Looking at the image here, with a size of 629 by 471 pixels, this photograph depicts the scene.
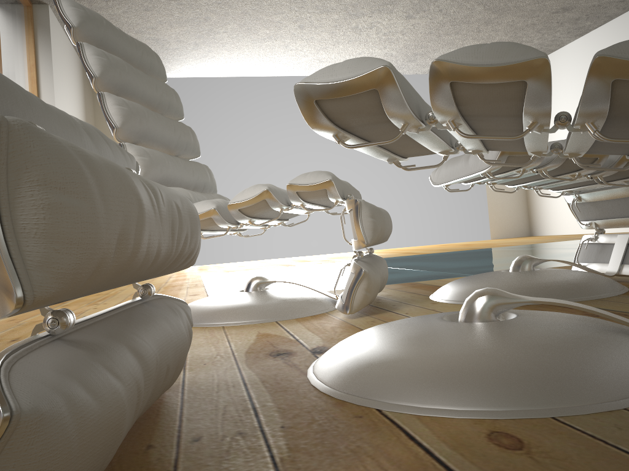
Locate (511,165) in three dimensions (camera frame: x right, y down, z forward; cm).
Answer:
(36, -10, 99)

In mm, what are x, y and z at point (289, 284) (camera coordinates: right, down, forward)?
(-120, 318, 2628)

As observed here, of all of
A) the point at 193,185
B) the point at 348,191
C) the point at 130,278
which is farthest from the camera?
the point at 193,185

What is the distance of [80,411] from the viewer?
383 millimetres

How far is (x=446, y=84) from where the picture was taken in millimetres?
607

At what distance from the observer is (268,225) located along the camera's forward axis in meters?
1.85

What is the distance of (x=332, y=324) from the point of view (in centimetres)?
131

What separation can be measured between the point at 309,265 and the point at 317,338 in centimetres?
340

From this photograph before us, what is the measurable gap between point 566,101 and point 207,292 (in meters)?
6.18

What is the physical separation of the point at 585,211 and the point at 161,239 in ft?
5.46

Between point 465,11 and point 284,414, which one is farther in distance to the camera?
point 465,11

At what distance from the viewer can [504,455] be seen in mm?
487

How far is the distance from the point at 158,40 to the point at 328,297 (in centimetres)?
492

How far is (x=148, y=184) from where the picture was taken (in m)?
0.56

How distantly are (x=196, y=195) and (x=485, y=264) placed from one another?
182 cm

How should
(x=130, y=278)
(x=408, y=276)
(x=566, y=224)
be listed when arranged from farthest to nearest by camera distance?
1. (x=566, y=224)
2. (x=408, y=276)
3. (x=130, y=278)

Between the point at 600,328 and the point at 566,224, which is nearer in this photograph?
the point at 600,328

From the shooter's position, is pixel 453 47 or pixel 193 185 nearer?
pixel 193 185

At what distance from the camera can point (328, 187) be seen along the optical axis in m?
1.38

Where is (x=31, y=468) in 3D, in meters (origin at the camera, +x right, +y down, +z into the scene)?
(-0.17, 0.15, 0.33)

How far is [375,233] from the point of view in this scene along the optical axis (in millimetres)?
1376

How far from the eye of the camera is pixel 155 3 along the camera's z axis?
491 cm

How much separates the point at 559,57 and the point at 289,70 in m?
3.57
